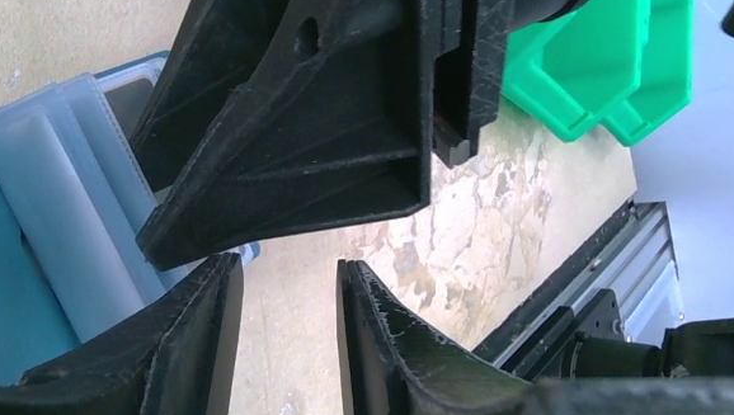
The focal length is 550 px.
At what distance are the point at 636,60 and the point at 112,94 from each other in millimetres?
390

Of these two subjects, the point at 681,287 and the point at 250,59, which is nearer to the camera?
the point at 250,59

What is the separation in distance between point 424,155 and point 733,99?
589 millimetres

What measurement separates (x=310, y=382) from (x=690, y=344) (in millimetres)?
287

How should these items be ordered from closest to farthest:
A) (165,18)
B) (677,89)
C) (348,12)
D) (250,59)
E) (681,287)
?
(348,12) → (250,59) → (165,18) → (677,89) → (681,287)

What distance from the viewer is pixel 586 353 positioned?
472mm

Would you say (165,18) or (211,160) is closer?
(211,160)

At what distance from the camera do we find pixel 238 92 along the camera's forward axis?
5.07 inches

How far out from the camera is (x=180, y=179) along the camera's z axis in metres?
0.138

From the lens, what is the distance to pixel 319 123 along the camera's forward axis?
137mm

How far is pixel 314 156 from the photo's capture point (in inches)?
5.63

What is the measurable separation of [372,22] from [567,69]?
1.304ft

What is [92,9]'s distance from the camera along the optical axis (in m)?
0.211

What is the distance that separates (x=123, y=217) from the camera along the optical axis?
0.533ft

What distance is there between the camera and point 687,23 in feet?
1.784

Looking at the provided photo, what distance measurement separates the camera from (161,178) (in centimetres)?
17.0

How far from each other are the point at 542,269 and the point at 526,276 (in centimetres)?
3.0

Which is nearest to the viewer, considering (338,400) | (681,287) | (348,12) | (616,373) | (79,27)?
(348,12)

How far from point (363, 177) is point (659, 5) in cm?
54.2

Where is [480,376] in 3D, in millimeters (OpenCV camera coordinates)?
(15, 22, 74)

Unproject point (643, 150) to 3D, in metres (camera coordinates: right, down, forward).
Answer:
(0.323, -0.068, 0.672)

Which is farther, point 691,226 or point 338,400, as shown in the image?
point 691,226

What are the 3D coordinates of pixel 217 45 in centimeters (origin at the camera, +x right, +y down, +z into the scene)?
(-4.3, -4.7, 15.2)
